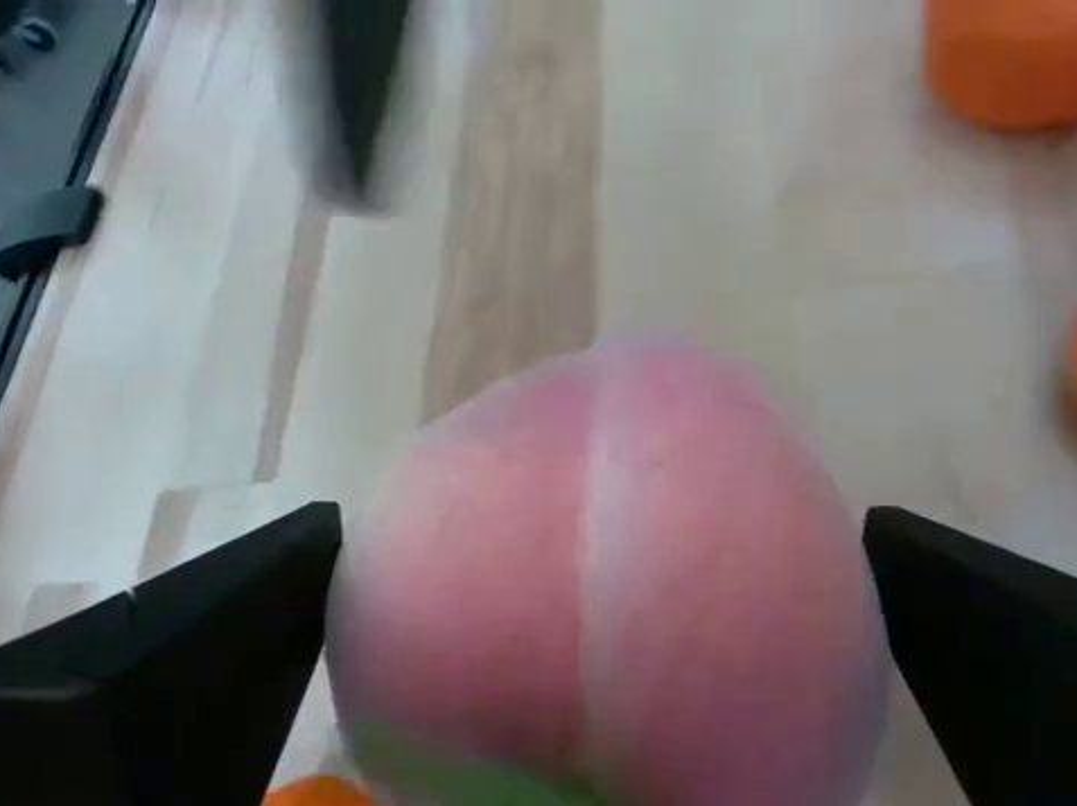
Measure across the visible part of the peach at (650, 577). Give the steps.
Real size ≈ 6.1 cm
Opposite edges: (337, 577), (870, 577)
Apparent size = 870 - 337 = 533 px
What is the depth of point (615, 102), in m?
0.200
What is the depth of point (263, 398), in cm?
21.0
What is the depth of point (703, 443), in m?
0.078
